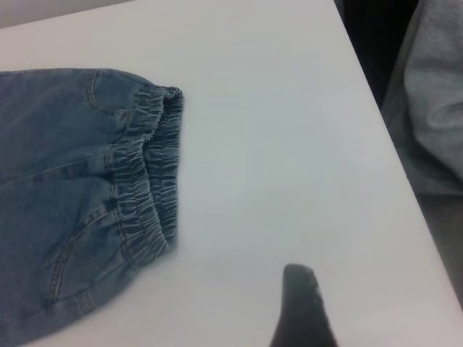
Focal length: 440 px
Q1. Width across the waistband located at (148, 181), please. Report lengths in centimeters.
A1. 6.9 cm

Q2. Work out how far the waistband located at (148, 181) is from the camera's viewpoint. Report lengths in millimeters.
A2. About 473 mm.

